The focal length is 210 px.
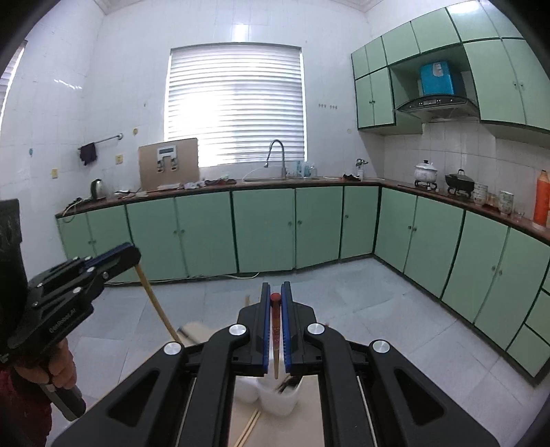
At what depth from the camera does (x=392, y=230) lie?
1750mm

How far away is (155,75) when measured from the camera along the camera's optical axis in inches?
57.63

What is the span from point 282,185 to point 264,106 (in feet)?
3.253

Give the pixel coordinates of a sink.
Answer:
(264, 180)

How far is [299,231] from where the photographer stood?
1744 mm

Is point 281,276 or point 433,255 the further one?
point 281,276

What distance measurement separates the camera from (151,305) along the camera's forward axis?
1374mm

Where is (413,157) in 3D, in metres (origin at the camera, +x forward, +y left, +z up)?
(1.887, -1.551, 0.850)

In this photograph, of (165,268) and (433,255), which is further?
(165,268)

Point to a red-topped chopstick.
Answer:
(276, 340)

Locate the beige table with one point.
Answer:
(241, 423)

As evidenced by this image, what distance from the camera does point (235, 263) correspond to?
5.665 feet

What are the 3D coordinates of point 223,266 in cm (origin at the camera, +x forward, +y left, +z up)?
(171.3, 42.9, -27.4)

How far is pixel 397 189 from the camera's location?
5.279 ft

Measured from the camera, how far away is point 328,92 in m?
1.959

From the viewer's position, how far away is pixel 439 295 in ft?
3.920

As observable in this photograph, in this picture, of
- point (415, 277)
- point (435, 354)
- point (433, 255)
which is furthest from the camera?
point (415, 277)

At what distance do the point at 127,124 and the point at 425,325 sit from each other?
3.106 metres

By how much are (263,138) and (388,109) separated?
4.339 ft

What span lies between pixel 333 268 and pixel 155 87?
2.580 meters
